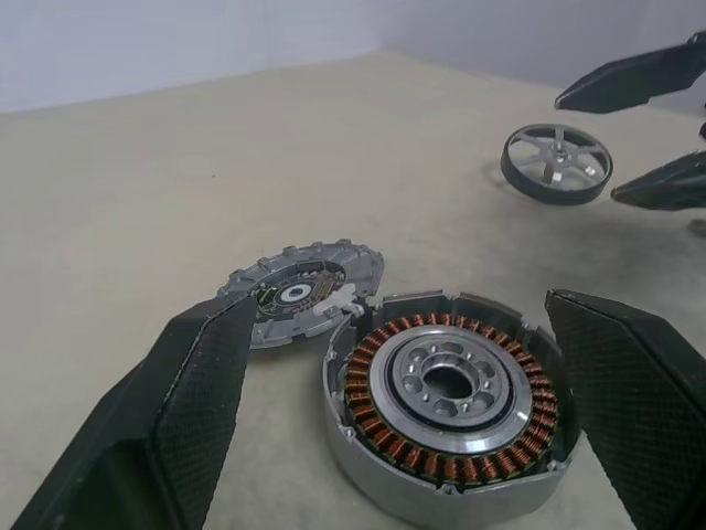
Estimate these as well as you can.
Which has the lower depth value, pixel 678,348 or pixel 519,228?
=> Pixel 678,348
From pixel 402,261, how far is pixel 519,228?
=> 91 millimetres
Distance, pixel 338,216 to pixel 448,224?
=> 72 millimetres
